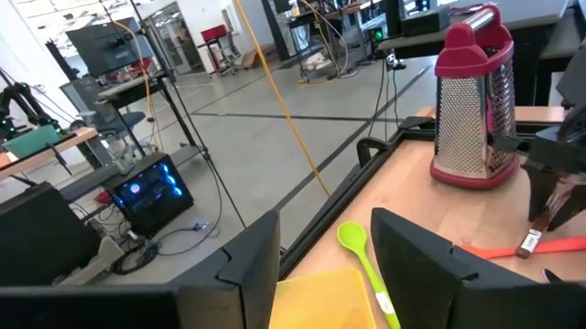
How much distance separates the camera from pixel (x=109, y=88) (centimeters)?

265.3 cm

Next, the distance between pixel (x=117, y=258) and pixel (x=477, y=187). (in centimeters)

222.4 cm

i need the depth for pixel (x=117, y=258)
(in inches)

78.8 in

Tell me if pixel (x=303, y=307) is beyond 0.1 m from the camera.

yes

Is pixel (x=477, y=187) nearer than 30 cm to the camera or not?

no

